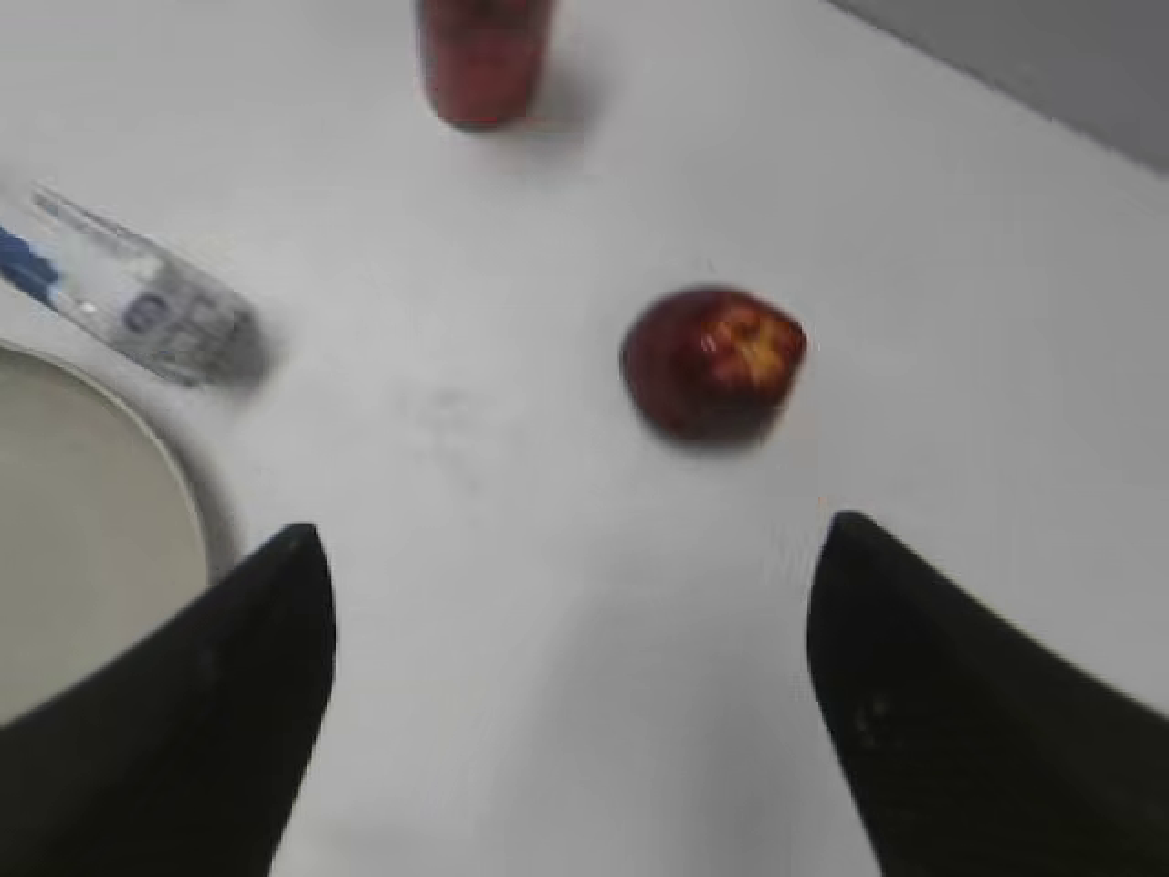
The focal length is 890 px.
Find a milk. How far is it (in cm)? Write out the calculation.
Location: (137, 302)
Edge pixels: (80, 323), (133, 232)
Size in the image = sqrt((133 - 80)**2 + (323 - 232)**2) = 105 px
Actual size ~ 3.8 cm
Depth = focal length * actual size / size in the image = 890 * 3.8 / 105 = 32.2 cm
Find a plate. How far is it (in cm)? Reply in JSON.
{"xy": [55, 530], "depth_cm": 37.6}
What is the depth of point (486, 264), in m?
0.402
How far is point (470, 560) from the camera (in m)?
0.391
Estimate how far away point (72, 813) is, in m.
0.061
